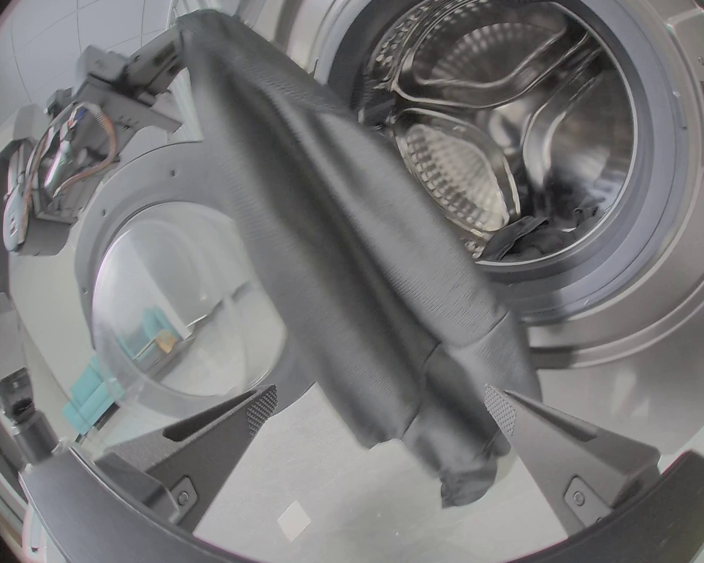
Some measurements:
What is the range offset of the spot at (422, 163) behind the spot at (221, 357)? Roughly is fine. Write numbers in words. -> Fourteen centimetres.
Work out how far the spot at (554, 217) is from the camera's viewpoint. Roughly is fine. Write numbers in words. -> Thirty-two centimetres.
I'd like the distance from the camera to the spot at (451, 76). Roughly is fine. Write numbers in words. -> Twenty-nine centimetres.
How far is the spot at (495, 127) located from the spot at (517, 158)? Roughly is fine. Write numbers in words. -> Seven centimetres.
